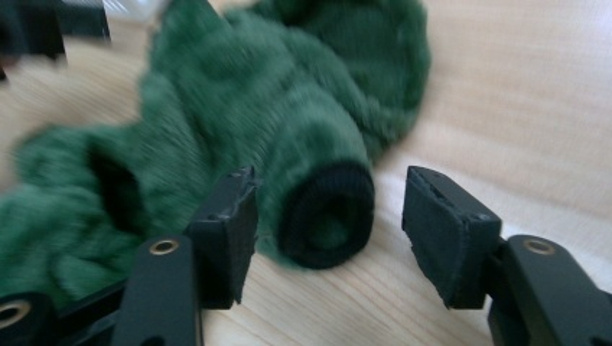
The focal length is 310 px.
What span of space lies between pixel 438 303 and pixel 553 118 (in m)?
0.087

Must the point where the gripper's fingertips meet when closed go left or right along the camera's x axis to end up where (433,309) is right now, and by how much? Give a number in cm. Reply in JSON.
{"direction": "right", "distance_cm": 3.8}

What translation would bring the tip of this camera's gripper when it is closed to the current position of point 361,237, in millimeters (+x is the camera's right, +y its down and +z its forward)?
(13, 19, 12)

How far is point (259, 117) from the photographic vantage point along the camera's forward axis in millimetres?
140

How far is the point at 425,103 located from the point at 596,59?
2.66 inches

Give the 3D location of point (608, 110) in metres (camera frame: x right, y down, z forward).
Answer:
(0.116, -0.024, 0.119)

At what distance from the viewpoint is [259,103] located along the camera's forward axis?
0.466ft

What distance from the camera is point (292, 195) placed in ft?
0.325

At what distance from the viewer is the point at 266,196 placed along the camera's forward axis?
108 mm

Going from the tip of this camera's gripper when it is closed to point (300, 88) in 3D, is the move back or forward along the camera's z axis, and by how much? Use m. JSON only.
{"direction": "forward", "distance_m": 0.028}

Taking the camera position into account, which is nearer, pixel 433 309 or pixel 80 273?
pixel 433 309

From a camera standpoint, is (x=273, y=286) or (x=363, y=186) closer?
(x=363, y=186)

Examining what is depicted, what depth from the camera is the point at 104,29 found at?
192 millimetres

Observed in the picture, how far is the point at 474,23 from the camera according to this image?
0.522 feet

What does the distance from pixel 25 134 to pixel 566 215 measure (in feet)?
1.331

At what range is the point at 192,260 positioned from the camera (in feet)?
0.203

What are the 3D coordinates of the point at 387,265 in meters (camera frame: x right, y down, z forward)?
(0.033, 0.037, 0.126)

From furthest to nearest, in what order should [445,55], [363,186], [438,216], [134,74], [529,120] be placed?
[134,74]
[445,55]
[529,120]
[363,186]
[438,216]

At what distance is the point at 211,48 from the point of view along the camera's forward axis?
15.6 cm

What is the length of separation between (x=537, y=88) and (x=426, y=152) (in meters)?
0.053

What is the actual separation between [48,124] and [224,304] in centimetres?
31.5

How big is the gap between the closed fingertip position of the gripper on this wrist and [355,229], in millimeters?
20

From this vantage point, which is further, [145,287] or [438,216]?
[438,216]

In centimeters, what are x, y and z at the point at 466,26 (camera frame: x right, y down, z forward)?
(8.3, -7.5, 16.0)

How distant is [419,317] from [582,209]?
6.9cm

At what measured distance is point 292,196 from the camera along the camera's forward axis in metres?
0.099

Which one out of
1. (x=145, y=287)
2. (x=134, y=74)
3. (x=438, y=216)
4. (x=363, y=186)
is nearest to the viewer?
(x=145, y=287)
